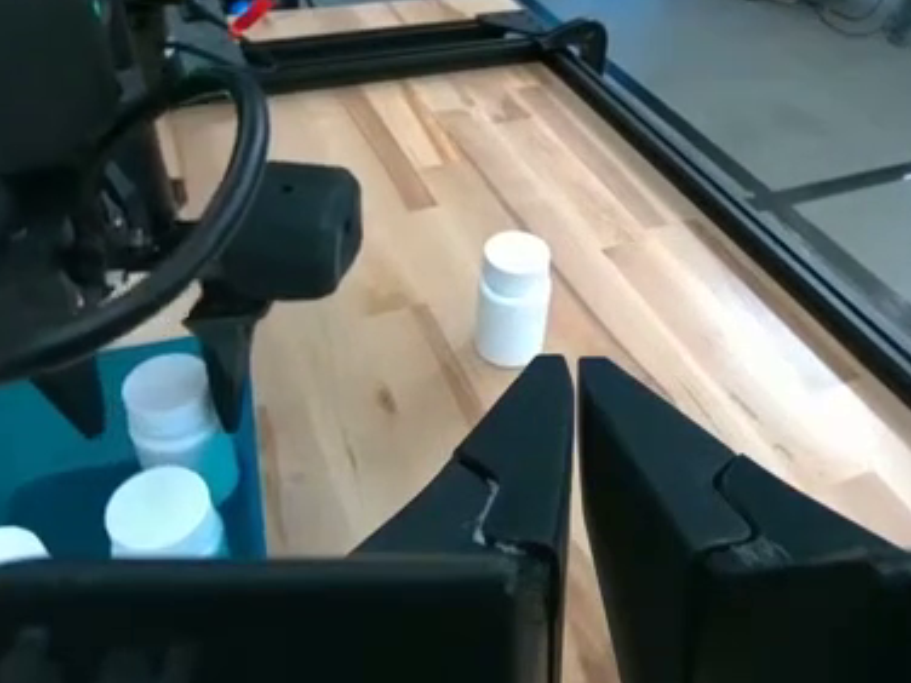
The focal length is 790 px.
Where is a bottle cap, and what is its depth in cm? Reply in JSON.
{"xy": [161, 514], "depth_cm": 28.1}
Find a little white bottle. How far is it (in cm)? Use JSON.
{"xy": [165, 391], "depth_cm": 32.9}
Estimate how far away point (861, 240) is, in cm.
209.2
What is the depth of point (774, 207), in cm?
218.4
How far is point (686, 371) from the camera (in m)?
0.463
